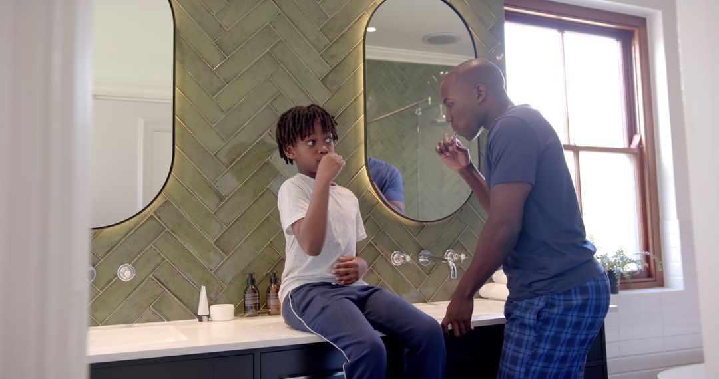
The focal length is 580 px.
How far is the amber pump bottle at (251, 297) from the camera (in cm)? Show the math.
Edges: (251, 272), (252, 316)
Physical size ~ 16.4 cm
Size in pixels = sqrt((252 - 251)**2 + (316 - 272)**2) = 44 px
Distance = focal length * physical size / size in pixels = 580 * 16.4 / 44 = 216.2 cm
